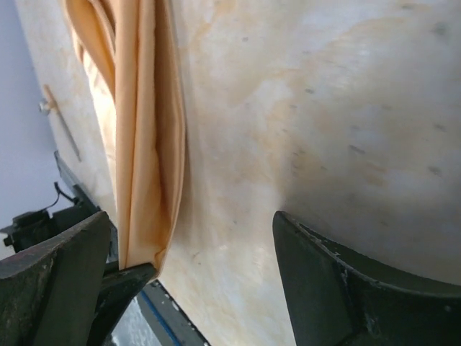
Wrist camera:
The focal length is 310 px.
Do you know how far the fingertips are from the cloth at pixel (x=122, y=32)?
a: 11.7 cm
b: 17.7 cm
Answer:
a
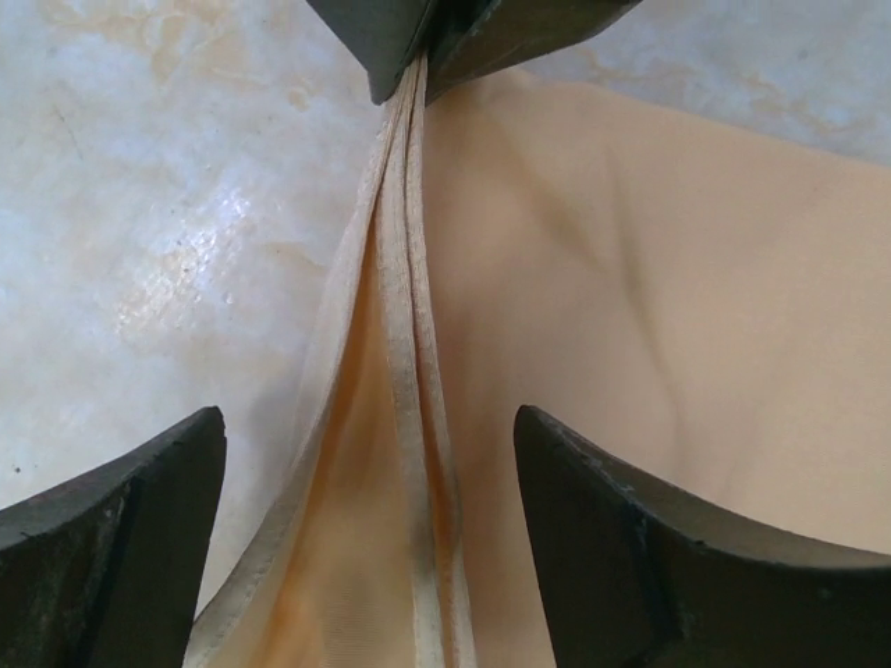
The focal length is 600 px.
Do you know how far the fingertips are from the cloth at pixel (x=703, y=281)?
a: 5.4 cm
b: 1.7 cm
c: 9.7 cm
d: 3.0 cm
Answer:
c
